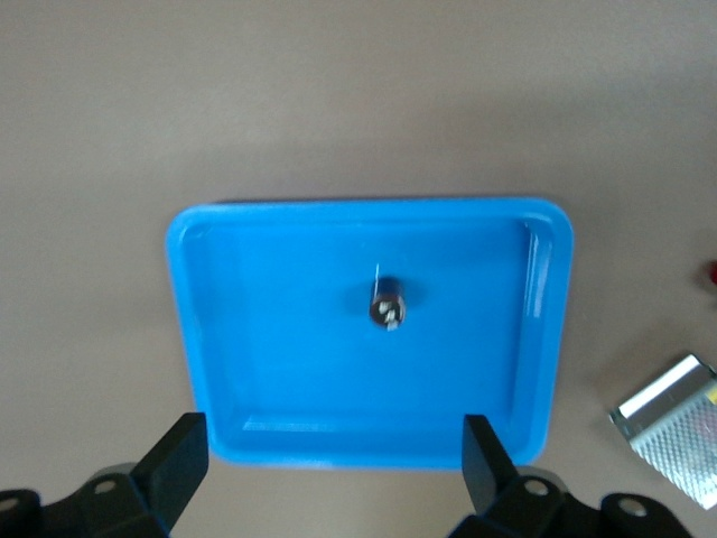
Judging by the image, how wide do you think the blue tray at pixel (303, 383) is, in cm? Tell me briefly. The real width of the blue tray at pixel (303, 383) is roughly 33cm.
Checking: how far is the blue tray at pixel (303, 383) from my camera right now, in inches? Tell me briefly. The blue tray at pixel (303, 383) lies at roughly 17in from the camera.
